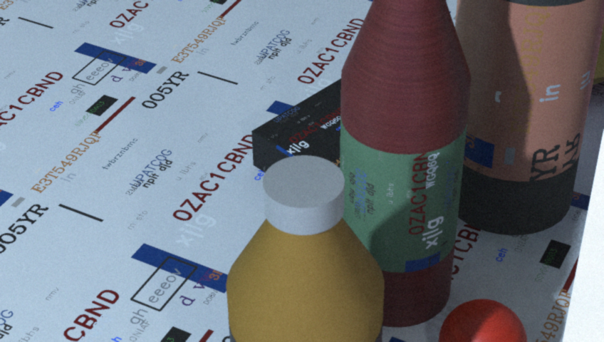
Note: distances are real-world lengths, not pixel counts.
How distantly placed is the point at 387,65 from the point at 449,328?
13.4cm

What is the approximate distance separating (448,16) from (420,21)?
0.058 ft

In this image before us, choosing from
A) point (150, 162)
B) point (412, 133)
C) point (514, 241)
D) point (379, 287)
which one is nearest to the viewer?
point (379, 287)

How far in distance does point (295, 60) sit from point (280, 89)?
0.035 metres

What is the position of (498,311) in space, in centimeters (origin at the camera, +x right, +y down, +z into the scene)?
(9.4, 6.7, 54.6)

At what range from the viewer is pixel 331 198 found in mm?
411

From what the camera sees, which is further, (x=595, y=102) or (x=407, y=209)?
(x=595, y=102)

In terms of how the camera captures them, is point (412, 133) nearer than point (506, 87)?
Yes

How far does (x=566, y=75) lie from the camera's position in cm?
58.3

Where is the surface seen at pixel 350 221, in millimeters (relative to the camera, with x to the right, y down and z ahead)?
(24, 25, 567)

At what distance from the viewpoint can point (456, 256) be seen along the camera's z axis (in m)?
0.636

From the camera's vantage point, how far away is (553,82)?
583 millimetres

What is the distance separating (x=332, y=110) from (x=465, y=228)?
0.110m

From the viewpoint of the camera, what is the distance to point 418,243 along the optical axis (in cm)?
55.9

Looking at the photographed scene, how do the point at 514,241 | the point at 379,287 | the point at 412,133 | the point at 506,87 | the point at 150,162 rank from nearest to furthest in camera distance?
the point at 379,287 → the point at 412,133 → the point at 506,87 → the point at 514,241 → the point at 150,162

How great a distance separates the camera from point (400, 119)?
0.510 metres

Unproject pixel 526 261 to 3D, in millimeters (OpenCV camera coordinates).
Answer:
(123, 50, 632)

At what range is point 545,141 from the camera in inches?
23.91

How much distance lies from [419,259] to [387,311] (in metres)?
0.039

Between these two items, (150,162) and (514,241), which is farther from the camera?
(150,162)

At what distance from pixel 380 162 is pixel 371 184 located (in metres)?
0.015

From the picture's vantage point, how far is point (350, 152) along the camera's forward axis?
54.0 centimetres

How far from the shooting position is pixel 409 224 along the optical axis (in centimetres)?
55.0
